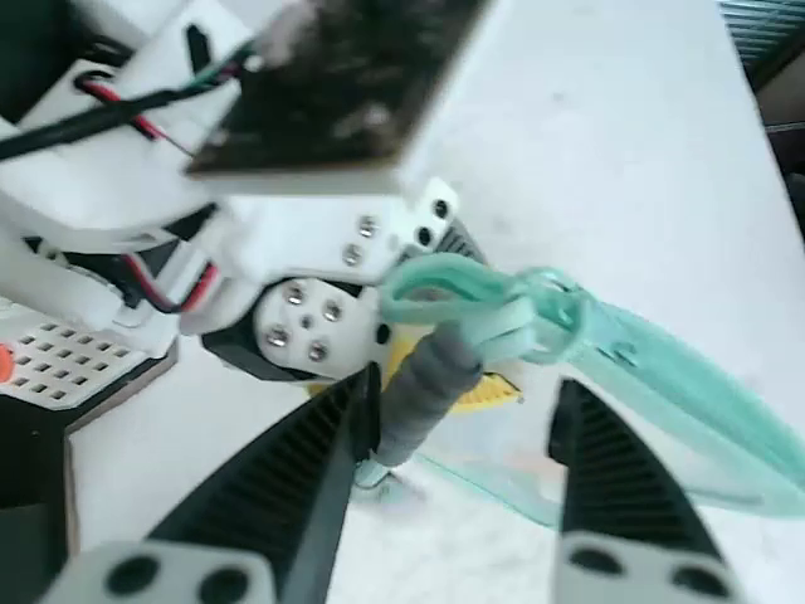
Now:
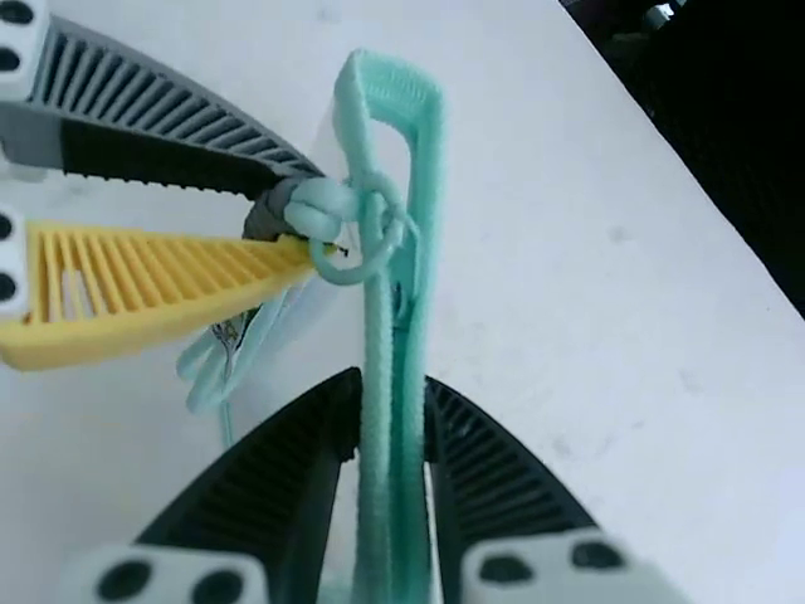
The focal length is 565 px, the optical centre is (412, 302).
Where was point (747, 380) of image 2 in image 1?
[766, 577]
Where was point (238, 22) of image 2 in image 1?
[444, 136]
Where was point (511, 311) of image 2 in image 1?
hidden
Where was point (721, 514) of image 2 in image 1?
out of view
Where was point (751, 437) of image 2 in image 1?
out of view
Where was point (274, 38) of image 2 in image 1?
[466, 156]
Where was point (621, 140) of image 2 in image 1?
[716, 327]
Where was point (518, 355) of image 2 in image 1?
hidden
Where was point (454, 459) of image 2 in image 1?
on the gripper
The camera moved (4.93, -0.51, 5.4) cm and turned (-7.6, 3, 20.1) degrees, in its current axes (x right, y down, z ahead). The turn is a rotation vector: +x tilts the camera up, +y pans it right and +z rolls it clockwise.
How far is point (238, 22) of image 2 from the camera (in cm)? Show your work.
Match in image 1: (444, 136)
Lens distortion: small
With the camera's turn undone = (444, 136) rotated by (7.6, -3, -20.1) degrees = (340, 56)
Disparity in x = 340 - 238 = 102 px
Pixels from centre = 340 - 412 = -72 px
Depth = (focal length * move right - pixels from centre * move ahead) / disparity = (565 * 4.93 - (-72) * 5.4) / 102 = (2785.45 - (-388.8)) / 102 = 3174.25 / 102 = 31.1 cm
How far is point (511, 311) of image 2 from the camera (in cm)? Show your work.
Match in image 1: hidden, so can't triangulate
Depth by eye: about 32.6 cm
